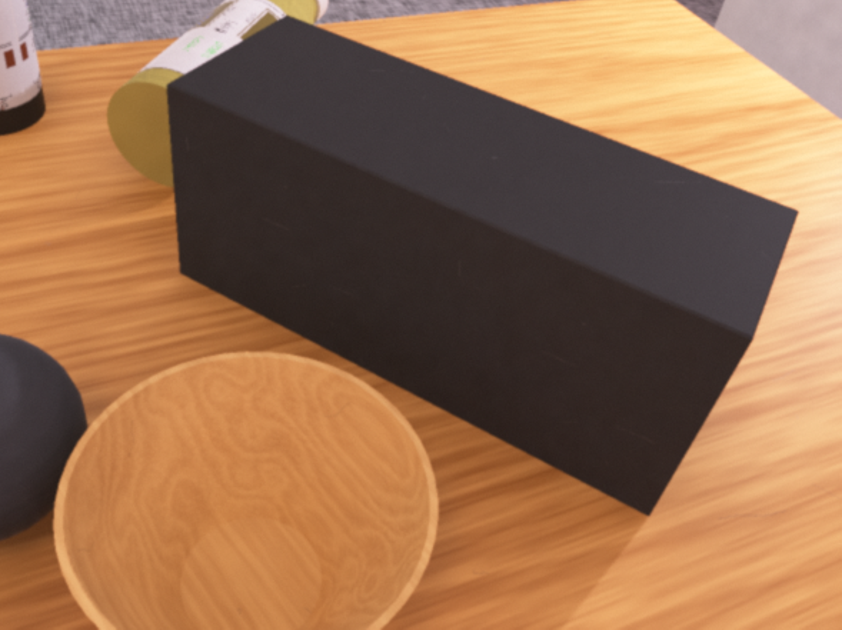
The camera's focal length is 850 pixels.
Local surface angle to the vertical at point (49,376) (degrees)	40
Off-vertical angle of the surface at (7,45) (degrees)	0
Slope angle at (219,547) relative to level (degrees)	0
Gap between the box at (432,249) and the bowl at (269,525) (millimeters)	47
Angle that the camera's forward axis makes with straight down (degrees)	46
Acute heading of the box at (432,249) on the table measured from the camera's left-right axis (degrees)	29
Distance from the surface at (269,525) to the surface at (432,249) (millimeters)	111
